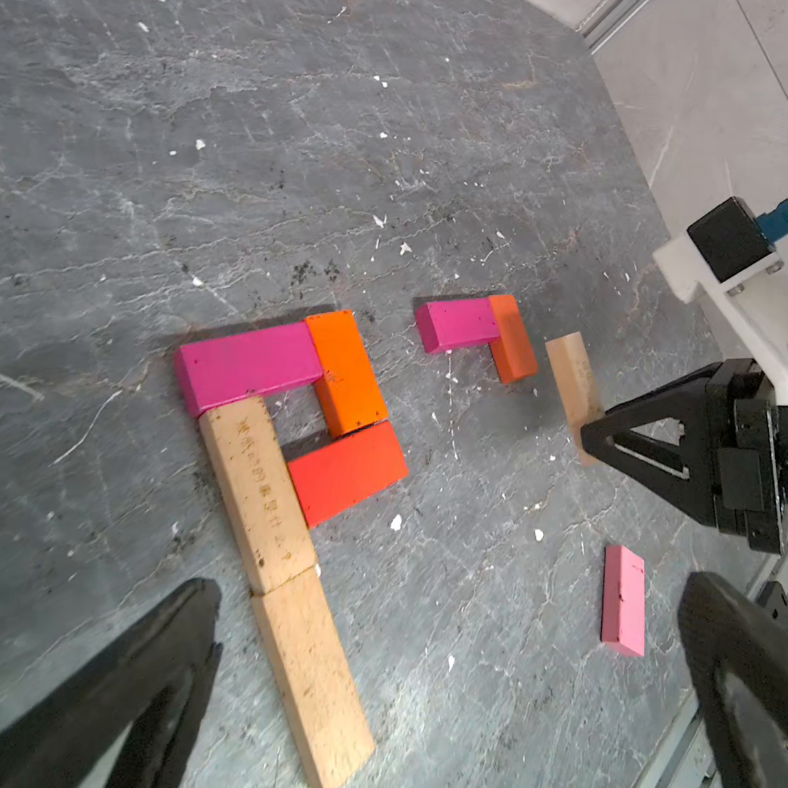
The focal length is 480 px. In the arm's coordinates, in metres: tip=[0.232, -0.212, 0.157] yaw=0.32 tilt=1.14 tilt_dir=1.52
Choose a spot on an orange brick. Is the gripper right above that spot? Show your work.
Orange brick: at (347, 388)
Spot straight below the gripper: (235, 630)
Error right in the picture ≈ 0.027 m
Error up in the picture ≈ 0.100 m
Picture right, in the arm's axes = (cos(yaw), sin(yaw)) = (cos(0.32), sin(0.32)) = (0.949, 0.315)
Picture up, in the arm's axes = (-sin(yaw), cos(yaw)) = (-0.315, 0.949)
Move = error right × picture right + error up × picture up = 0.027 × (0.949, 0.315) + 0.100 × (-0.315, 0.949) = (-0.006, 0.103) m
New position = tip + move = (0.232, -0.212) + (-0.006, 0.103) = (0.226, -0.109) m
Distance to move = √((-0.006)² + 0.103²) = 0.103 m
Lined up (within 0.02 m)? 0.103 ≥ 0.02, so no
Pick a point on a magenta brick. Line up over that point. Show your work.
Magenta brick: at (247, 365)
Spot straight below the gripper: (235, 630)
Error right in the picture ≈ -0.022 m, after correcting for the viewing angle (in raw pixels, the point is right of the landing spot)
Error up in the picture ≈ 0.096 m
Picture right, in the arm's axes = (cos(yaw), sin(yaw)) = (cos(0.32), sin(0.32)) = (0.949, 0.315)
Picture up, in the arm's axes = (-sin(yaw), cos(yaw)) = (-0.315, 0.949)
Move = error right × picture right + error up × picture up = -0.022 × (0.949, 0.315) + 0.096 × (-0.315, 0.949) = (-0.051, 0.084) m
New position = tip + move = (0.232, -0.212) + (-0.051, 0.084) = (0.181, -0.128) m
Distance to move = √((-0.051)² + 0.084²) = 0.098 m
Lined up already (within 0.02 m)? 0.098 ≥ 0.02, so no
